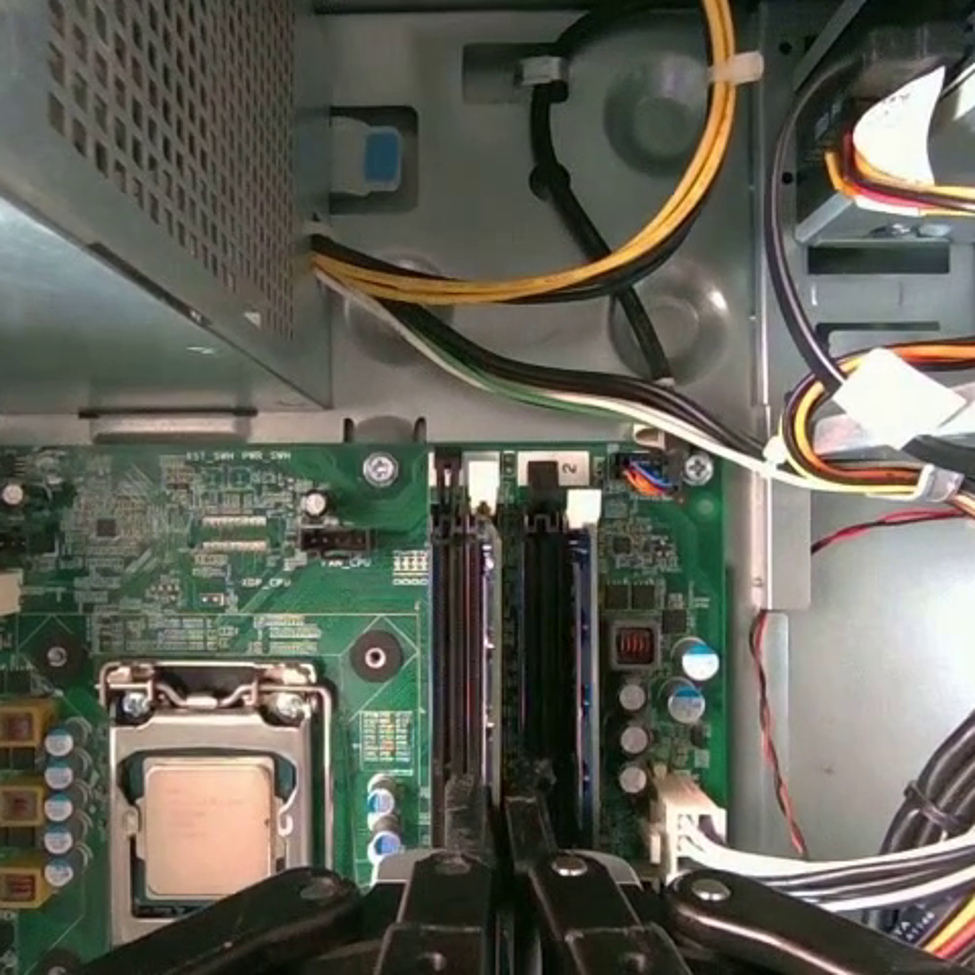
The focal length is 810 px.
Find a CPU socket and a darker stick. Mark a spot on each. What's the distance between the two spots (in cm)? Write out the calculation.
CPU socket: at (208, 813), depth ≈ 18.0 cm
Darker stick: at (488, 630), depth ≈ 16.4 cm
Difference in the image plane ≈ 7.6 cm
Depth difference = 18.0 - 16.4 = 1.6 cm
Total distance = √(difference in the image plane² + depth difference²) = √(7.6² + 1.6²) = 7.8 cm
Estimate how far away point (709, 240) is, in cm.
19.5
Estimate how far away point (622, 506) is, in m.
0.184
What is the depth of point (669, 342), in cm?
19.6
